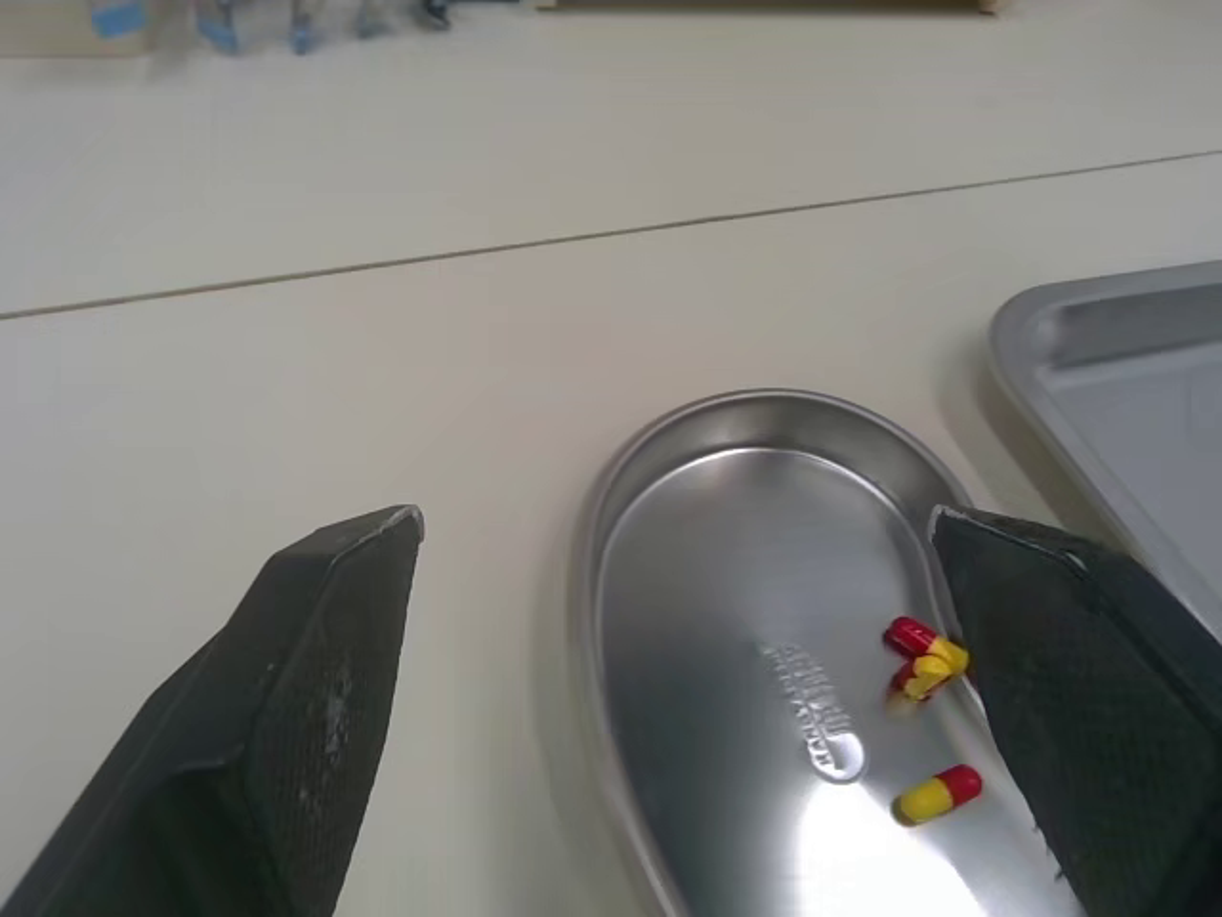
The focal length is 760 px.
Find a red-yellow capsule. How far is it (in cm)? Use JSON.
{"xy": [951, 788], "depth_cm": 17.4}
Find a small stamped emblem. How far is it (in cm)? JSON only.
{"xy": [833, 746], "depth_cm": 18.6}
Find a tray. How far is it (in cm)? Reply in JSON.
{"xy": [753, 549], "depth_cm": 21.8}
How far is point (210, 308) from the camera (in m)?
0.275
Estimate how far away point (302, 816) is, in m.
0.063
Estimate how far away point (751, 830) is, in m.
0.173
